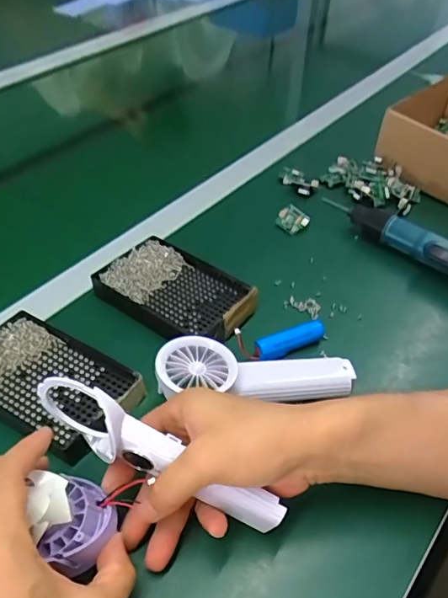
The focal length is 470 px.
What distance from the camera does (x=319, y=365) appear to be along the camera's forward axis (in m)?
0.411

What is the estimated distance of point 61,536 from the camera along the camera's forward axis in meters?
0.271

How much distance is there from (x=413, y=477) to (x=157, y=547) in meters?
0.180

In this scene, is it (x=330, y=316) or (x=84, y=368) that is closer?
(x=84, y=368)

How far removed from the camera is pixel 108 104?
67.70 inches

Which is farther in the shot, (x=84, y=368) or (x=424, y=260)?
(x=424, y=260)

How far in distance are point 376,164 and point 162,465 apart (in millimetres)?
520

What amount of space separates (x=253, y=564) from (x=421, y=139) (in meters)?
0.553

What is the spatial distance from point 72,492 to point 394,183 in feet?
1.784

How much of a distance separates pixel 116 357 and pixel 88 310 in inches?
3.11

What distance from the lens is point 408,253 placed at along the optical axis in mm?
547

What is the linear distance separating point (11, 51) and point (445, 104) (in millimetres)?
923

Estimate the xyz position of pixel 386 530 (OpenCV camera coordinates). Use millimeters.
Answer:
(118, 167, 303)

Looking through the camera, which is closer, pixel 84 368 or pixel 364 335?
pixel 84 368

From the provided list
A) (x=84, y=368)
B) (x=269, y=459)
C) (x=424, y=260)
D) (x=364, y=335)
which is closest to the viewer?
(x=269, y=459)

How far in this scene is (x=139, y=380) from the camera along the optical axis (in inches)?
15.48

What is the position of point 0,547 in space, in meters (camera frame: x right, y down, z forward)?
(-0.110, 0.122, 0.216)

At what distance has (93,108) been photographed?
5.564 ft

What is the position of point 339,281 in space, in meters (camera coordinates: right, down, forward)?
(0.128, -0.012, 0.528)

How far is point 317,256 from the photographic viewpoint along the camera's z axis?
0.555m

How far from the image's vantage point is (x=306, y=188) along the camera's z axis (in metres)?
0.653

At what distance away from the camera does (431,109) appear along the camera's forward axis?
2.544 feet

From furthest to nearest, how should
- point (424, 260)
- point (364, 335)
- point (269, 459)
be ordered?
1. point (424, 260)
2. point (364, 335)
3. point (269, 459)
